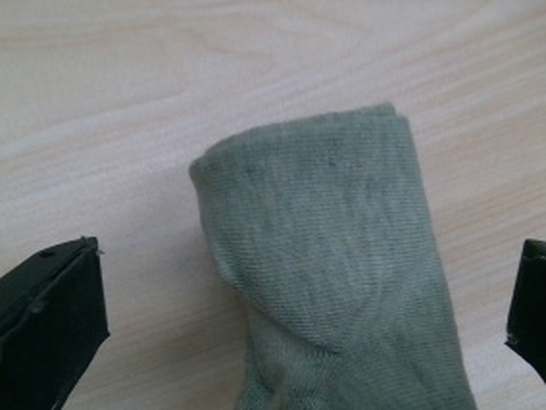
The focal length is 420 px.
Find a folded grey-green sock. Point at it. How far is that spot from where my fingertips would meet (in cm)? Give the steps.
Where the fingertips would meet: pixel (304, 258), depth ≈ 11.4 cm
Folded grey-green sock: pixel (343, 289), depth ≈ 8.8 cm
Forward = object depth - fingertip depth = 8.8 - 11.4 = -2.6 cm
Right of the fingertips ≈ 0.6 cm
Down from the fingertips ≈ 0.5 cm
Total distance = sqrt(forward^2 + right^2 + down^2) = sqrt((-2.6)^2 + 0.6^2 + 0.5^2) = 2.7 cm
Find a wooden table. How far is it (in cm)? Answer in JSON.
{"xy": [6, 116], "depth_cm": 13.5}
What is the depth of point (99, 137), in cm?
13.7
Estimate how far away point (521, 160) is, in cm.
15.0
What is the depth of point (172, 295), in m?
0.128
